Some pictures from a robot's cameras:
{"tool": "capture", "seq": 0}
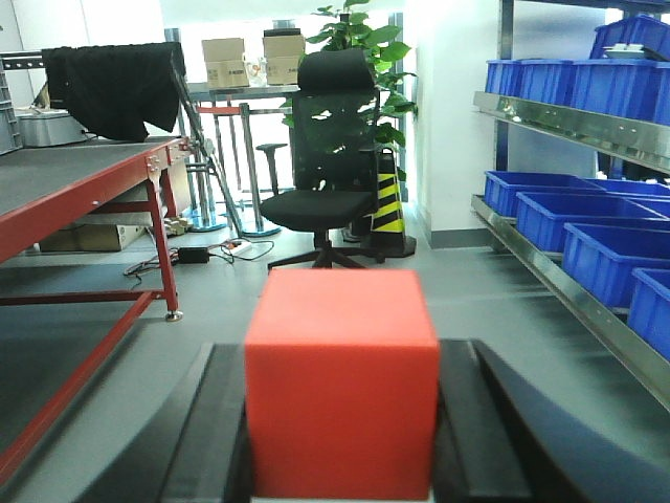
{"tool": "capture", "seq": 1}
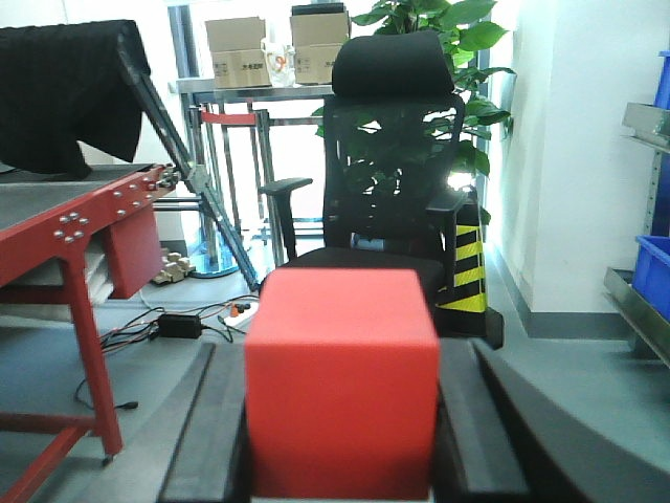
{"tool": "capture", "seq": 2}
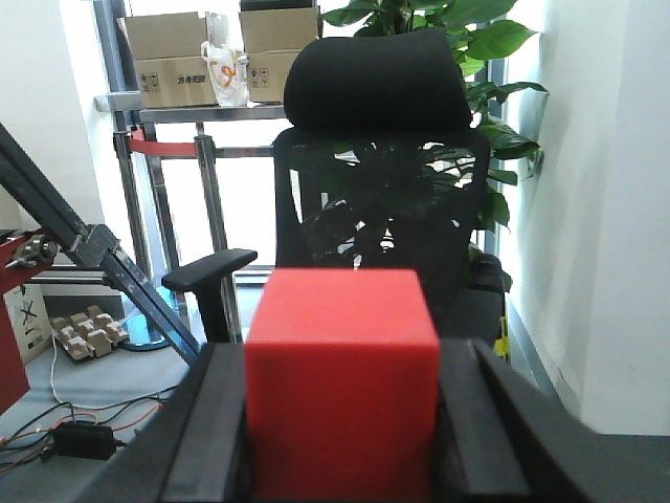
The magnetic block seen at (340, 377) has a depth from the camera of 8 centimetres.
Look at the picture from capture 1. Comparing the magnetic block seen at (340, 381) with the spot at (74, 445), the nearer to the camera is the magnetic block seen at (340, 381).
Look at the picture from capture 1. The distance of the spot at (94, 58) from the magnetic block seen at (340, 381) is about 155 centimetres.
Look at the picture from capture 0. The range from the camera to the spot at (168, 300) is 234 centimetres.
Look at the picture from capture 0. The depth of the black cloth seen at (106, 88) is 234 centimetres.
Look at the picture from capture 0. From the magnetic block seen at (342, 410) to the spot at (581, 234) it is 177 centimetres.
